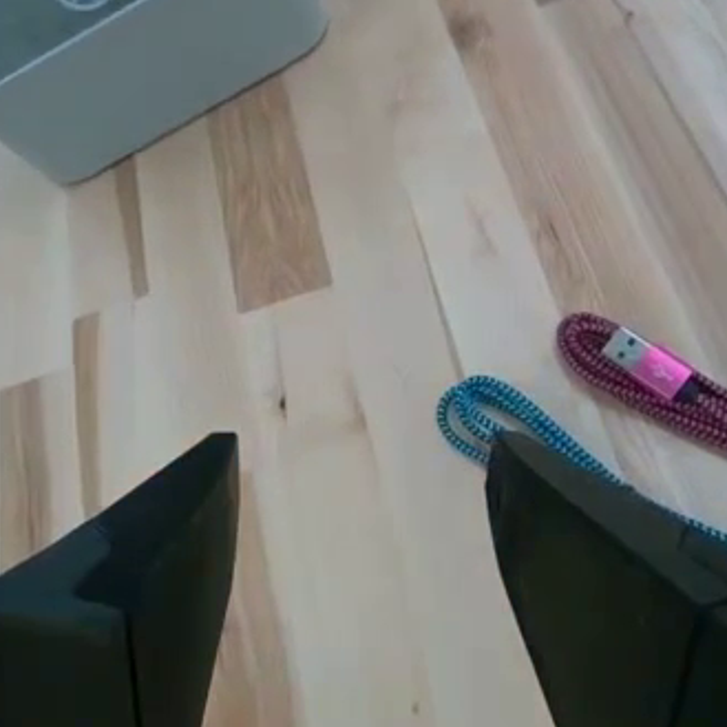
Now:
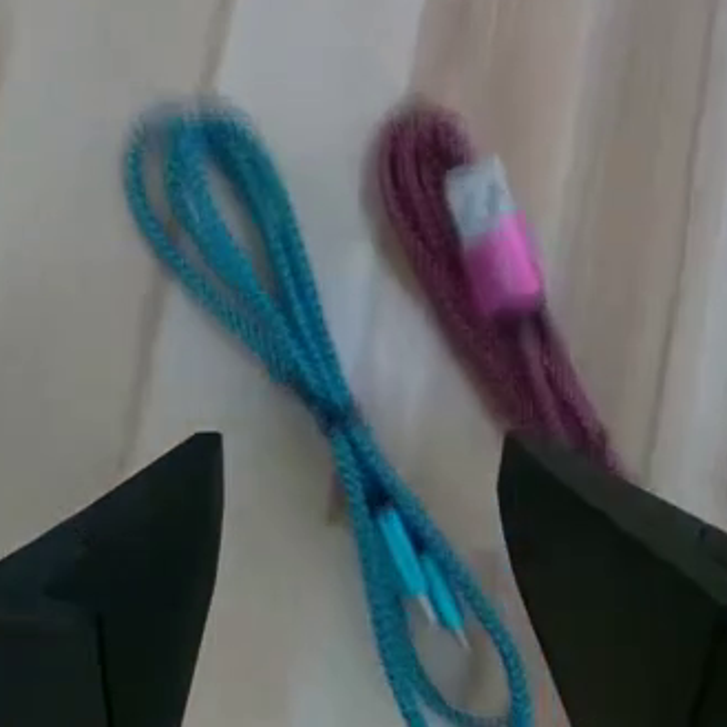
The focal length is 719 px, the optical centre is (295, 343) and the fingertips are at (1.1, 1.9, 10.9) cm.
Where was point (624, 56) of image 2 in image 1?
[669, 222]
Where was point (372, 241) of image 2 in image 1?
[589, 398]
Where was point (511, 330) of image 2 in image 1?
[690, 398]
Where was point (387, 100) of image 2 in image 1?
[550, 324]
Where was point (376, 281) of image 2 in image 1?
[603, 417]
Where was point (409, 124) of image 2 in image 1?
[565, 329]
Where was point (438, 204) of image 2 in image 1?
[607, 360]
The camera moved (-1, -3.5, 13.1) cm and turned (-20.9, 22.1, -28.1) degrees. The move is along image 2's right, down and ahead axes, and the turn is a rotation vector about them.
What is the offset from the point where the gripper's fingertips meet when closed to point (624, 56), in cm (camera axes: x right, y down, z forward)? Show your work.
Same point in image 1: (669, 222)
Lens distortion: small
Without the rotation = (669, 222) rotated by (20.9, -22.1, 28.1) degrees = (461, 94)
Shift in x = 461 - 624 = -163 px
Pixels from centre = 461 - 295 = 166 px
Depth = (focal length * move right - pixels from centre * move ahead) / shift = (719 * (-1) - 166 * 13.1) / (-163) = (-719 - 2174.6) / (-163) = -2893.6 / (-163) = 17.8 cm
Right of the camera = (x - centre x) * depth / focal length = (624 - 295) * 17.8 / 719 = 8.1 cm
Down from the camera = (y - centre y) * depth / focal length = (56 - 343) * 17.8 / 719 = -7.1 cm
Offset = (right, down, depth) - fingertips = (8.1, -7.1, 17.8) - (1.1, 1.9, 10.9) = (7.0, -9.0, 6.9) cm
Would closing now pinch that exact spot? no
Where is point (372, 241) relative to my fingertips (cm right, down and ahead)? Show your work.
Same point in image 1: (589, 398)
Lens distortion: too large to triangulate
Estimated depth ~ 16.7 cm
Right of the camera = (x - centre x) * depth / focal length = (372 - 295) * 16.7 / 719 = 1.8 cm
Down from the camera = (y - centre y) * depth / focal length = (241 - 343) * 16.7 / 719 = -2.4 cm
Offset = (right, down, depth) - fingertips = (1.8, -2.4, 16.7) - (1.1, 1.9, 10.9) = (0.7, -4.3, 5.8) cm
Would closing now pinch that exact spot? no
